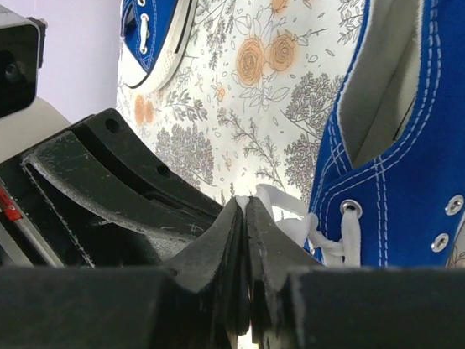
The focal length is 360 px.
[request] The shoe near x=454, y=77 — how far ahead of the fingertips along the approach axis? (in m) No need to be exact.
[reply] It's 0.01 m.
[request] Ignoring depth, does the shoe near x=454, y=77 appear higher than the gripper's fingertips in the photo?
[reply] Yes.
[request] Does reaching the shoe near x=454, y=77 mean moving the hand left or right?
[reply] I'm going with right.
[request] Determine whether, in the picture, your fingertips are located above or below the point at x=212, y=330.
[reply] The fingertips appear above the point at x=212, y=330 in the picture.
